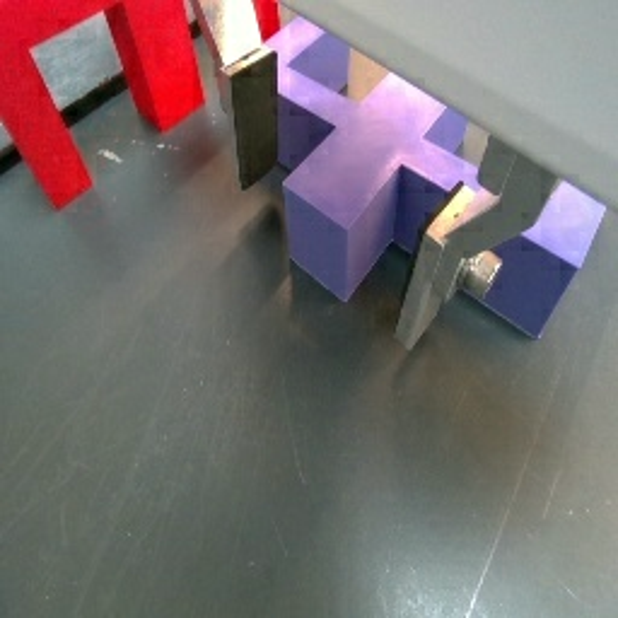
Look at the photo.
Looking through the camera, point (63, 358) is about 14.5 centimeters away.
Seen from the camera, point (346, 394) lies at a depth of 13.2 centimeters.
The scene depth at point (158, 249) is 16.9 centimeters.
The depth of point (445, 225) is 10.0 centimeters.
